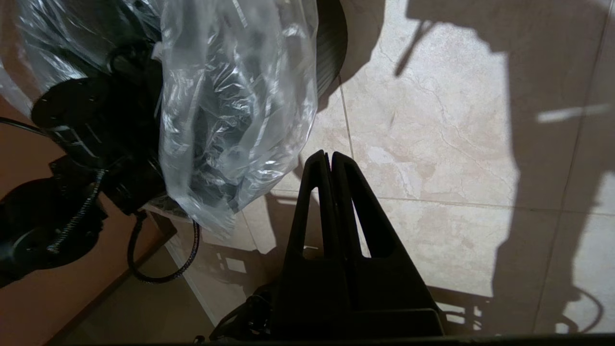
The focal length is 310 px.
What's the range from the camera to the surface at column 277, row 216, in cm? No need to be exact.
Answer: ~71 cm.
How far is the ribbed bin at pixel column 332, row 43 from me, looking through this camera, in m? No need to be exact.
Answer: ~0.39 m.
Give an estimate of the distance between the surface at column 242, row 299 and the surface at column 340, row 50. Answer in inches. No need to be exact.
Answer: ~34 in.
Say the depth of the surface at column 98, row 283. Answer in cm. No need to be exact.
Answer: ~76 cm.
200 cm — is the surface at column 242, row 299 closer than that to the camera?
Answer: Yes.
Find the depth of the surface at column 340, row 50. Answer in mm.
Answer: ~420 mm.
